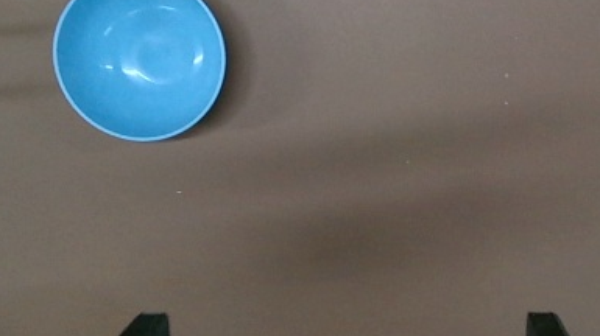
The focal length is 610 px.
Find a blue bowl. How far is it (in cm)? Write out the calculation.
Position in the image: (139, 44)
Edges: (53, 56), (225, 56)
Size in pixels = 225 − 53 = 172 px
True size ≈ 13.0 cm
Distance from the camera = focal length × true size / size in pixels = 610 × 13.0 / 172 = 46.1 cm
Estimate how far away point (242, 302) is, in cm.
55.4
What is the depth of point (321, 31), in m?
0.525
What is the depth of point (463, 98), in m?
0.535
